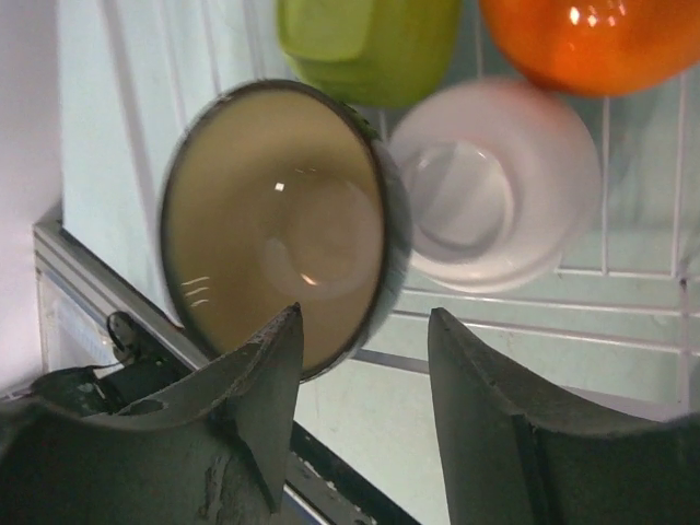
**Question:** How far is the tilted dark bowl at (x=273, y=219) to the point at (x=376, y=494), in cm?
**Answer:** 28.1

**Question:** Find the distance between the tilted dark bowl at (x=273, y=219) and the camera. I need it in cm.
**Answer:** 23.7

**Question:** What's the depth to the point at (x=13, y=210), in cm?
**Answer:** 63.7

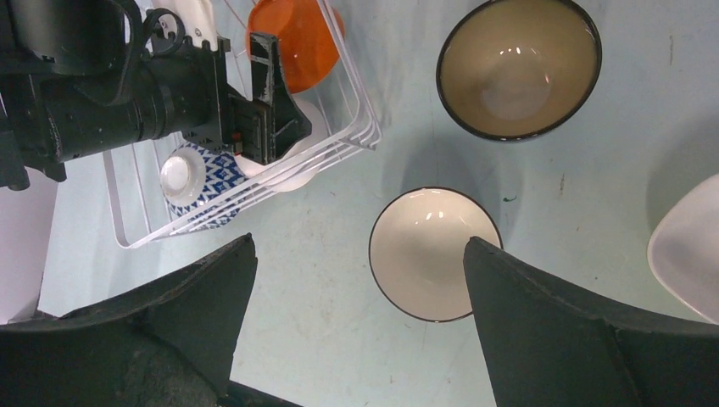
**Question:** How far is the cream-lined bowl at (x=432, y=254) to the tan-lined bowl at (x=518, y=67), in cm?
**Answer:** 19.4

**Question:** Find the distance between the point at (x=276, y=93) and the camera. I need it in cm.
**Answer:** 30.1

**Question:** What's the depth to the point at (x=315, y=333), in cm?
**Answer:** 41.3

